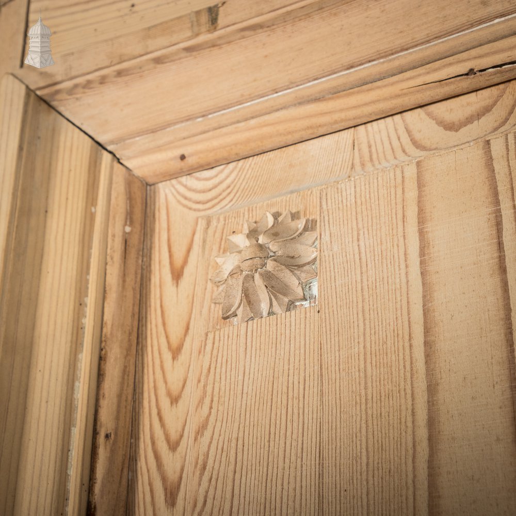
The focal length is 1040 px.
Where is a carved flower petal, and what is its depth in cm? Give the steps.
Location: (283, 231)
Edges: (258, 240), (306, 223)
Span in the image = sqrt((306 - 258)**2 + (240 - 223)**2) = 51 px
True span ~ 2.4 cm
Depth = focal length * true span / span in the image = 1040 * 2.4 / 51 = 48.9 cm
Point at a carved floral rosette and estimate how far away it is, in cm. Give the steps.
Location: (267, 268)
Edges: (222, 316), (313, 220)
Span in the image = sqrt((313 - 222)**2 + (316 - 220)**2) = 132 px
True span ~ 6.2 cm
Depth = focal length * true span / span in the image = 1040 * 6.2 / 132 = 48.8 cm
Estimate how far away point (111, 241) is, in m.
0.528
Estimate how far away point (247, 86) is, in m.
0.511
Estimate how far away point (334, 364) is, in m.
0.454
